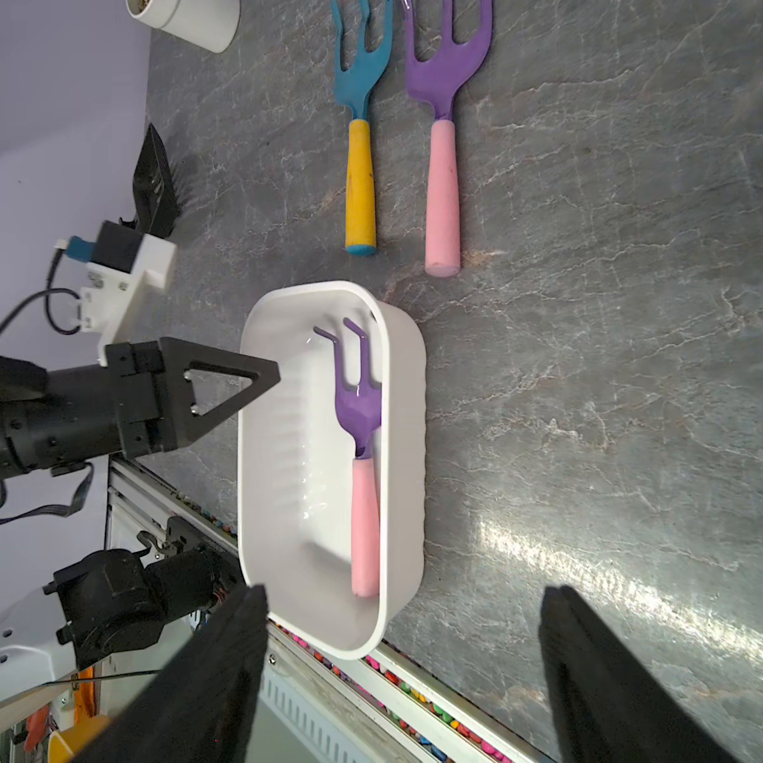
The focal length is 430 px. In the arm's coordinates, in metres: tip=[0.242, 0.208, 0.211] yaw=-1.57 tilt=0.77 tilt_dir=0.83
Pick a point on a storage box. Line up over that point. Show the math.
Storage box: at (294, 462)
Going straight down, the gripper lands at: (597, 470)
Gap right in the picture ≈ -0.252 m
Gap up in the picture ≈ -0.020 m
Picture right, in the arm's axes = (cos(yaw), sin(yaw)) = (cos(-1.57), sin(-1.57)) = (0.001, -1.000)
Picture up, in the arm's axes = (-sin(yaw), cos(yaw)) = (1.000, 0.001)
Move = gap right × picture right + gap up × picture up = -0.252 × (0.001, -1.000) + (-0.020) × (1.000, 0.001) = (-0.020, 0.252) m
New position = tip + move = (0.242, 0.208) + (-0.020, 0.252) = (0.222, 0.460) m
Distance to move = √((-0.020)² + 0.252²) = 0.253 m
Lined up before the move (within 0.02 m)? 0.253 ≥ 0.02, so no
